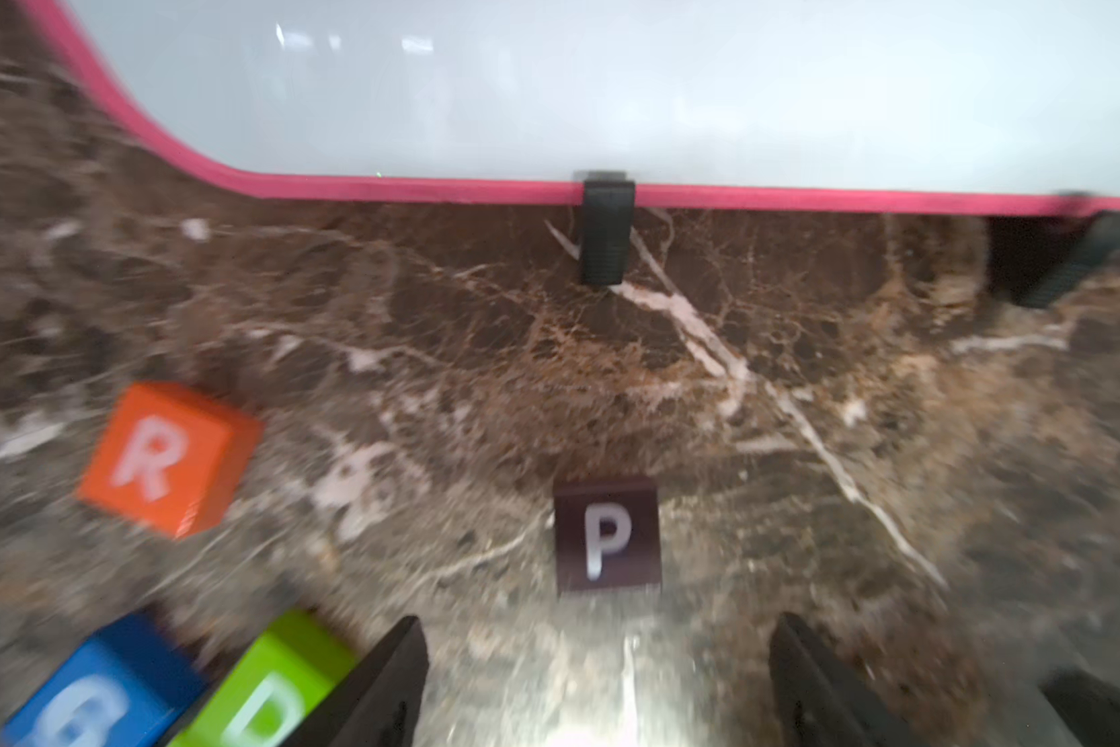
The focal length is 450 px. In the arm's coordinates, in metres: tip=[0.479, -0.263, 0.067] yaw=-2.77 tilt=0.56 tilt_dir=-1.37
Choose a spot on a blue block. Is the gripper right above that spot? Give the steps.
Blue block: pixel (96, 711)
Where the gripper would land: (584, 586)
Error right in the picture ~ -0.125 m
Error up in the picture ~ -0.025 m
Picture right, in the arm's axes = (cos(yaw), sin(yaw)) = (cos(-2.77), sin(-2.77)) = (-0.932, -0.363)
Picture up, in the arm's axes = (-sin(yaw), cos(yaw)) = (0.363, -0.932)
Move = error right * picture right + error up * picture up = -0.125 * (-0.932, -0.363) + (-0.025) * (0.363, -0.932) = (0.107, 0.069) m
Goal = tip + move = (0.479, -0.263) + (0.107, 0.069) = (0.586, -0.194) m
Length of the move = sqrt(0.107**2 + 0.069**2) = 0.127 m
Lined up (within 0.02 m)? 0.127 >= 0.02, so no
